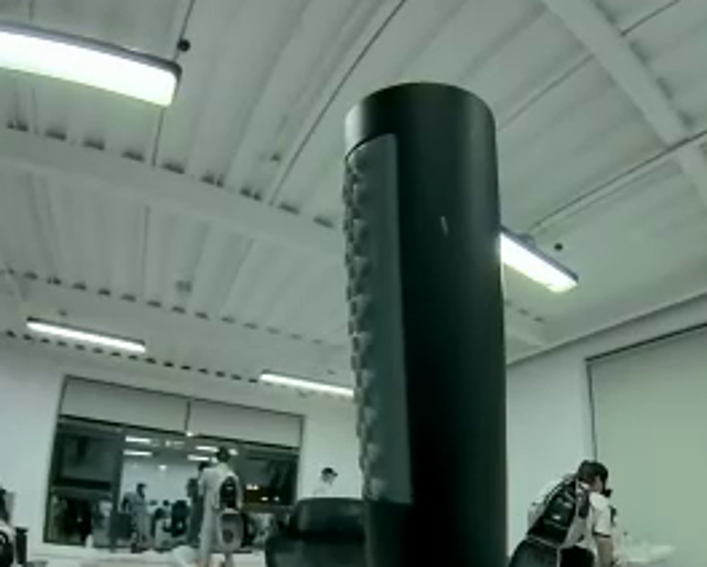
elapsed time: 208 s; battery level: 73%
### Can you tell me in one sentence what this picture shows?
A dark cylindrical object with a textured strip stands in the foreground of a bright room with ceiling lights, a window and several people in the background.

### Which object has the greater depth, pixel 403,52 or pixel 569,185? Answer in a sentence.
Pixel 569,185 is farther.

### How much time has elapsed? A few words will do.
208 seconds

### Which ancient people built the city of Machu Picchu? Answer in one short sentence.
Machu Picchu was built by the Inca.

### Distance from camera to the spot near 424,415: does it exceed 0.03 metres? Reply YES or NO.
YES

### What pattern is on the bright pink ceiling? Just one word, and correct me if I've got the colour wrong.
White

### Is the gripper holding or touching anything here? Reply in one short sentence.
No object can be seen being held or touched by the gripper.

